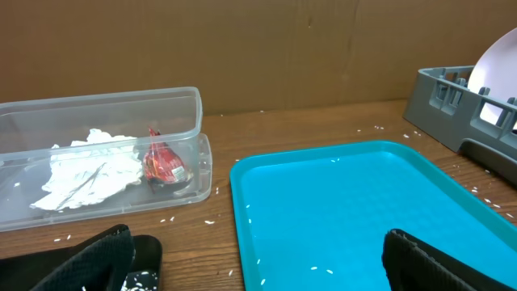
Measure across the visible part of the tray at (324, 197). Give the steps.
Real size ~ 31.2 cm
Edge pixels: (235, 218), (495, 213)
Size in the image = sqrt((495 - 235)**2 + (218 - 213)**2) = 260 px
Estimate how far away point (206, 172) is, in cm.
41.4
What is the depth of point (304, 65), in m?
0.586
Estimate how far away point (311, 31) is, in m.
0.551
